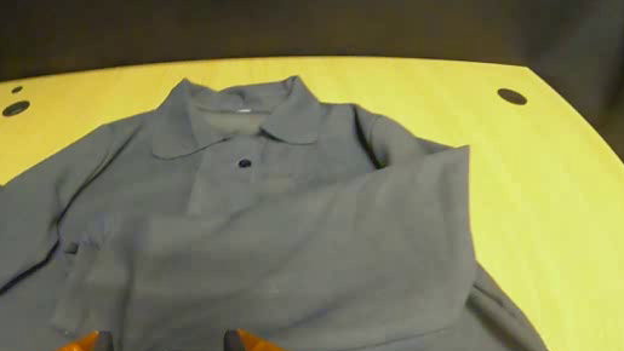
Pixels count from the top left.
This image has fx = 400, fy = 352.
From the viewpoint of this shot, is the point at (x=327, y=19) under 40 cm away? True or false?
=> False.
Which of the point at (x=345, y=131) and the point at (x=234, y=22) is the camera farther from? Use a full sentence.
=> Out of the point at (x=345, y=131) and the point at (x=234, y=22), the one further from the camera is the point at (x=234, y=22).
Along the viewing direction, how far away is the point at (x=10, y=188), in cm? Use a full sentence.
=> The z-distance from the camera to the point at (x=10, y=188) is 35.4 cm.
